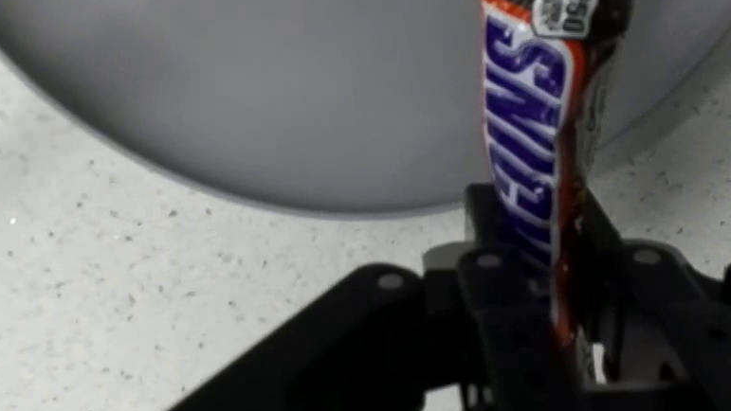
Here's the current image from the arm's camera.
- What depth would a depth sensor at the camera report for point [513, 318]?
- 0.101 meters
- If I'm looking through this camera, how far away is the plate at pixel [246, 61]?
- 0.216 meters
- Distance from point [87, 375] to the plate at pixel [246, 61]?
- 0.136 meters
